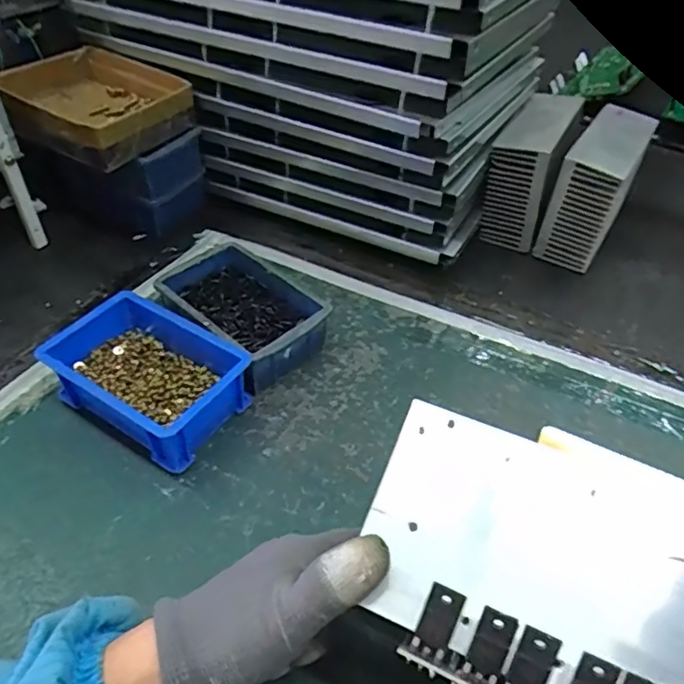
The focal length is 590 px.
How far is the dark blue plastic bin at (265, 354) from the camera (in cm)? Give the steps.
Endpoints: (198, 256), (301, 364)
Actual size ≈ 13.4 cm
Apparent size = √((301 - 198)² + (364 - 256)²) = 149 px
Distance from the camera = focal length · actual size / apparent size = 590 · 13.4 / 149 = 53.1 cm
